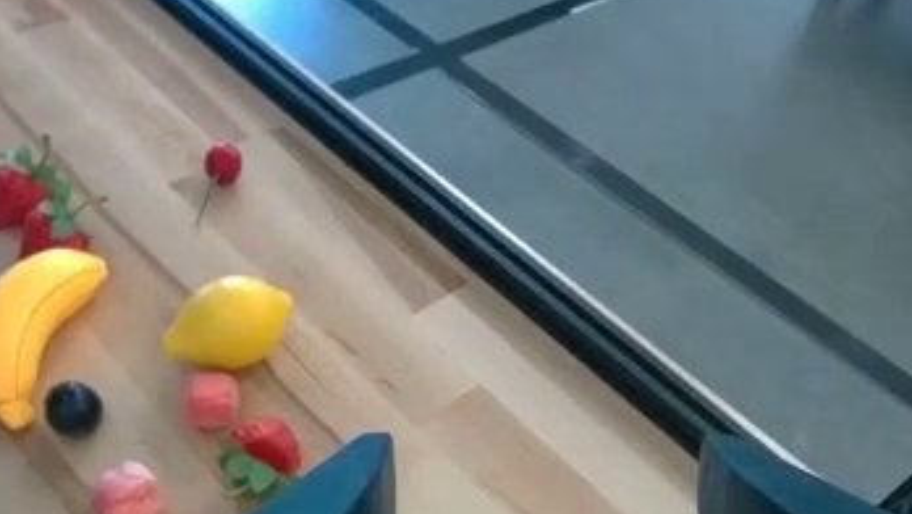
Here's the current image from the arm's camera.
Would pulling the lemon to the right bring it closer to the centre of the photo? -> yes
To set a block down between the banana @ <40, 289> and the red cherry @ <221, 161> in the image, which side of the red cherry @ <221, 161> should it go on, left or right? -> left
Which way should the small red fruit @ <263, 434> slide to reach the farther side edge of the photo, left or right? -> right
A gripper sweeps horizontally across the image from the left edge to the right edge. Which does it pass first, the small red fruit @ <263, 434> or the banana? -> the banana
If you rotated this photo by 180 degrees, would the lemon be the lower of the two, compared with the red cherry @ <221, 161>? -> no
After giving the photo a quarter turn to the right, is the gripper below or above the lemon? -> below
